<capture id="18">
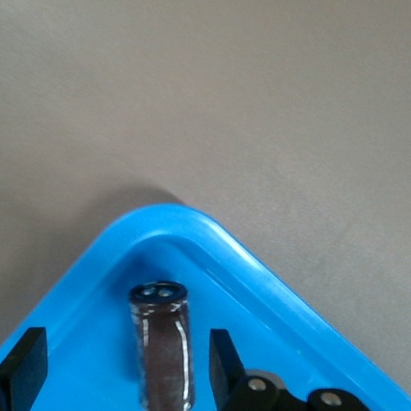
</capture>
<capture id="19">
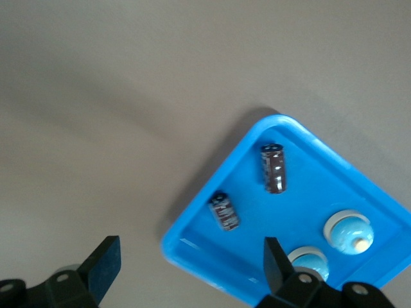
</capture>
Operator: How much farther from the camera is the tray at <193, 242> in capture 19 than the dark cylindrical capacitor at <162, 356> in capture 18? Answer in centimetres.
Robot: 21.3 cm
